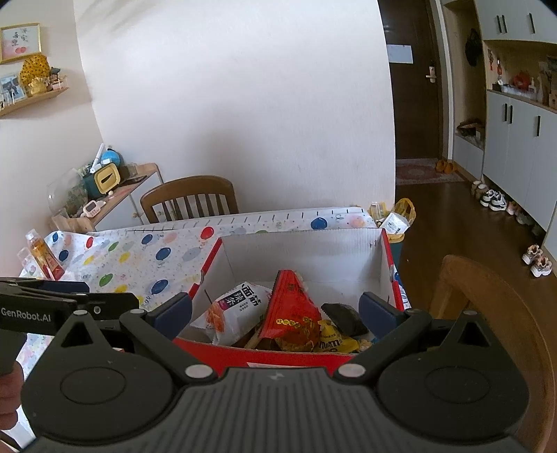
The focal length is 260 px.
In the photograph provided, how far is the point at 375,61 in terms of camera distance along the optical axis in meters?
0.94

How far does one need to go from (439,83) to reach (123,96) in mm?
2910

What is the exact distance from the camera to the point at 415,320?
0.08 metres

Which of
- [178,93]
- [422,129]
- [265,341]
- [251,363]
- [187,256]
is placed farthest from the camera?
[422,129]

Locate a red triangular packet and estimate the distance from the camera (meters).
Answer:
(292,307), 0.302 meters

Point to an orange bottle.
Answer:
[43, 254]

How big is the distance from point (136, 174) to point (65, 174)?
0.45m

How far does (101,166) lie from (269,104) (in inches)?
36.67

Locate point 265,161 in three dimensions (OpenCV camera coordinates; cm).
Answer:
(-5.2, -36.0, 129.2)

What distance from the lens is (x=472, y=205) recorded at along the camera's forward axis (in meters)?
1.77

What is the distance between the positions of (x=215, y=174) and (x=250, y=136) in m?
0.29

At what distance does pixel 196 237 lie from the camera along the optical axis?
26.50 inches

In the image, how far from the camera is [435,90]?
2130mm

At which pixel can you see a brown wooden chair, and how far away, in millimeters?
(189, 199), 1099 millimeters

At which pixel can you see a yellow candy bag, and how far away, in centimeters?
(336,342), 29.5 centimeters

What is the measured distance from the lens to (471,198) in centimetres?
185.7

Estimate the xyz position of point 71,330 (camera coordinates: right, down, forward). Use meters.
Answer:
(-0.067, 0.032, 0.061)

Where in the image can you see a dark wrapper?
(343, 314)

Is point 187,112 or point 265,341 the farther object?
point 187,112

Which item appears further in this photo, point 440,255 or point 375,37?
point 440,255

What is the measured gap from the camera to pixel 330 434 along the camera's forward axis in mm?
37

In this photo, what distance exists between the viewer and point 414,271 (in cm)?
136.9
